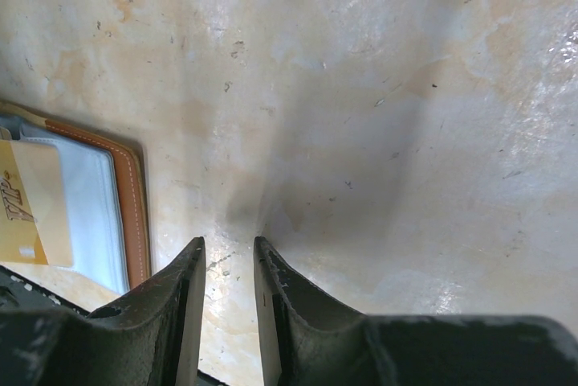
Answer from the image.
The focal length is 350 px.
| camera-to-gold card @ (6, 172) distance (metres) | 0.176 |
| the gold card @ (6, 172) left or right of hand | left |
